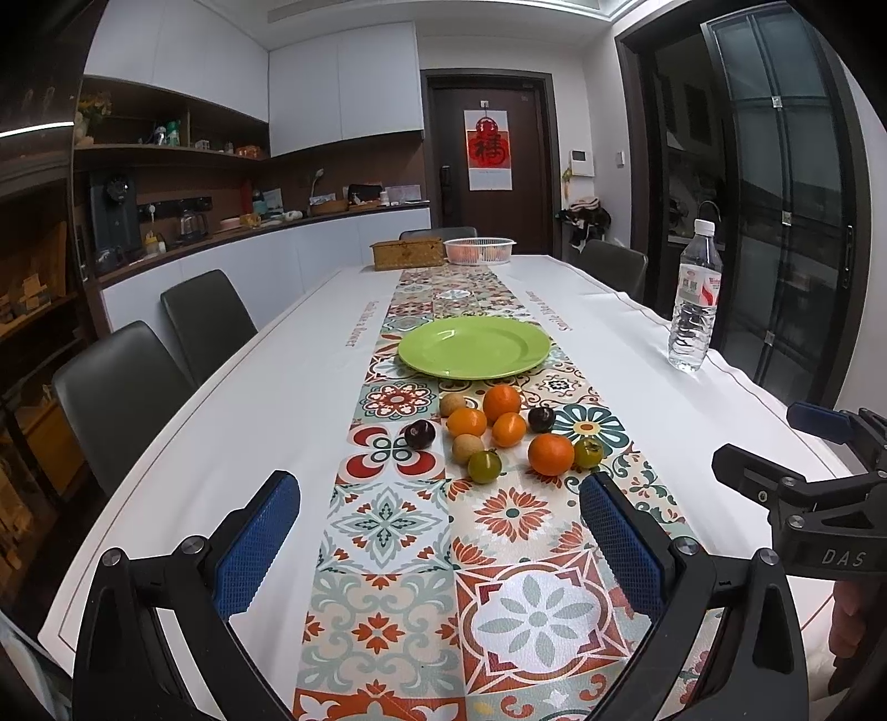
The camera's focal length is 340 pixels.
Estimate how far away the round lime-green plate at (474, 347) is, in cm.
48.2
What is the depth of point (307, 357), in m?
0.541
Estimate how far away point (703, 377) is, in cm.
39.3
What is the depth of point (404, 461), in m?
0.308
